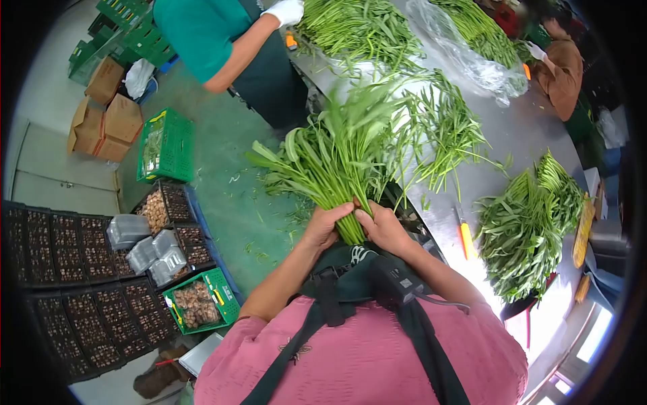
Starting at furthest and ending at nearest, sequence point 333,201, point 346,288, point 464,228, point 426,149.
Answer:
1. point 426,149
2. point 464,228
3. point 333,201
4. point 346,288

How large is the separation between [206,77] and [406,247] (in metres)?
0.60

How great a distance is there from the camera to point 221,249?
1507 millimetres

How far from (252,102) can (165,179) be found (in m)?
1.26

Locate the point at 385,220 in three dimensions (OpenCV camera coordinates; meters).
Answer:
(0.125, 0.048, 0.378)

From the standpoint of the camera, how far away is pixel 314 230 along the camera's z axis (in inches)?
16.19

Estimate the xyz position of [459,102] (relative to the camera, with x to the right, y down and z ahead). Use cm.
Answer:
(48.2, -32.1, 54.1)

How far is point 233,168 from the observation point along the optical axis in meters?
1.60

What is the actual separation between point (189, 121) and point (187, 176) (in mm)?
578

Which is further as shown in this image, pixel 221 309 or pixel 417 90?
pixel 221 309

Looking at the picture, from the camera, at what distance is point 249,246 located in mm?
1481

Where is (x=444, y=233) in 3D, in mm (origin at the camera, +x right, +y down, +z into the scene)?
(372, 115, 532)

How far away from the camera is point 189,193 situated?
1535mm

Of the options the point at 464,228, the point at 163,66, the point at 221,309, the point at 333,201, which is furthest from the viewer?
the point at 163,66

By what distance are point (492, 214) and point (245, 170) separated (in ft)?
5.24

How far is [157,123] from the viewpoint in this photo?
142.8cm

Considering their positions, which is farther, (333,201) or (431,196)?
(431,196)

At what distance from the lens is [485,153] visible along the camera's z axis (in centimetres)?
52.5

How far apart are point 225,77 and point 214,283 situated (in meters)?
1.24

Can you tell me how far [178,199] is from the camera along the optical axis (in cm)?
136.3

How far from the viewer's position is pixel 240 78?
1.998ft

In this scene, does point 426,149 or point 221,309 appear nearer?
point 426,149

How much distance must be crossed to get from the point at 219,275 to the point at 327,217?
1.24 meters
